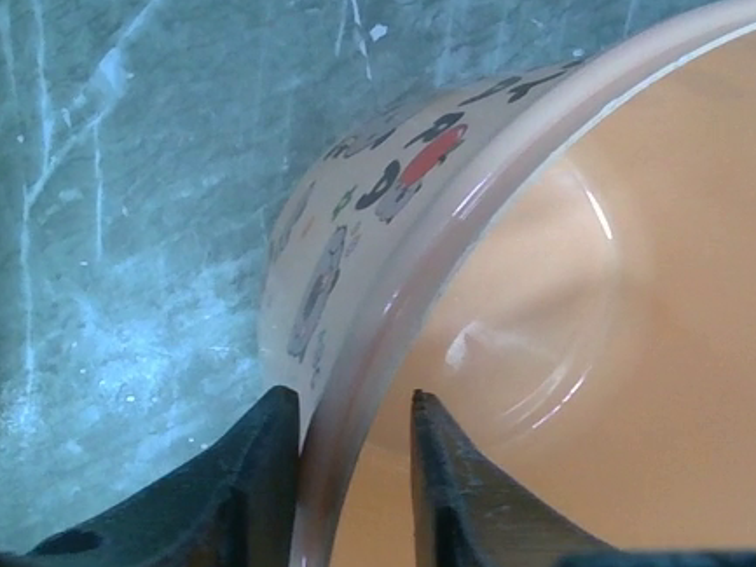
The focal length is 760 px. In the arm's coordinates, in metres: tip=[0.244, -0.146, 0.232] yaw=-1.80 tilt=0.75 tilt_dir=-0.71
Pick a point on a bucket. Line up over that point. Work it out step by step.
Bucket: pixel (732, 257)
Spot straight below the gripper: (189, 245)
Gap right in the picture ≈ 0.149 m
Gap up in the picture ≈ 0.013 m
Picture right, in the arm's axes = (cos(yaw), sin(yaw)) = (cos(-1.80), sin(-1.80)) = (-0.227, -0.974)
Picture up, in the arm's axes = (-sin(yaw), cos(yaw)) = (0.974, -0.227)
Move = gap right × picture right + gap up × picture up = 0.149 × (-0.227, -0.974) + 0.013 × (0.974, -0.227) = (-0.021, -0.148) m
New position = tip + move = (0.244, -0.146) + (-0.021, -0.148) = (0.223, -0.294) m
Length of the move = √((-0.021)² + (-0.148)²) = 0.149 m
Lined up already (within 0.02 m)? 0.149 ≥ 0.02, so no
